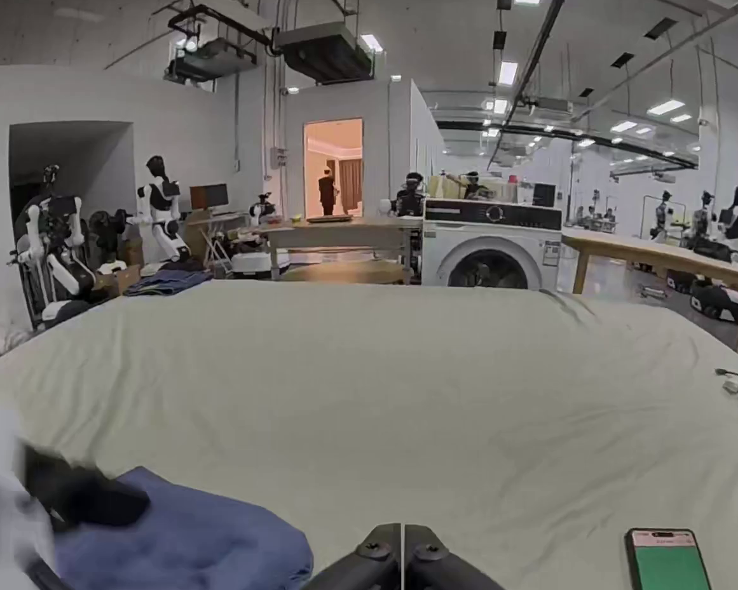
**Question:** please estimate depth for the spot at (423, 492)
[cm] Format: JSON
**Answer:** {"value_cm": 30.2}

**Question:** Answer this for the image: the spot at (590, 397) closer to the camera than the spot at (167, 233)? Format: JSON
**Answer:** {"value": true}

**Question:** Quick one: depth of the spot at (442, 302)? [cm] Format: JSON
**Answer:** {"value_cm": 93.7}

**Question:** How far away from the viewer does the spot at (703, 517) sit? [cm] Format: JSON
**Answer:** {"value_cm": 20.6}

